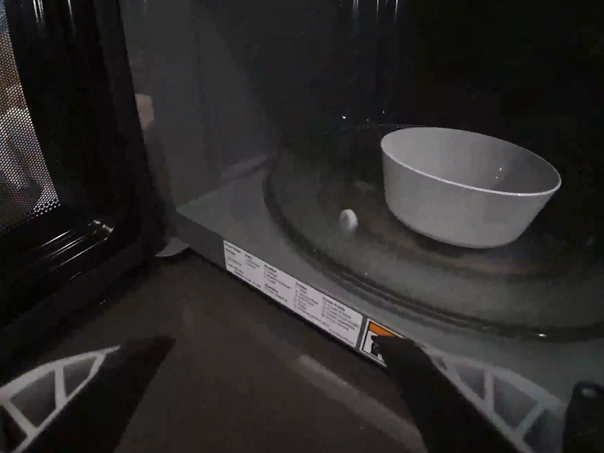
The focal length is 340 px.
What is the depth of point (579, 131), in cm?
31.4
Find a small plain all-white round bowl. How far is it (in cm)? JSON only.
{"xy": [466, 189], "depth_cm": 17.3}
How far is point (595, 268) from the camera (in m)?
0.194
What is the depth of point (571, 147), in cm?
32.8
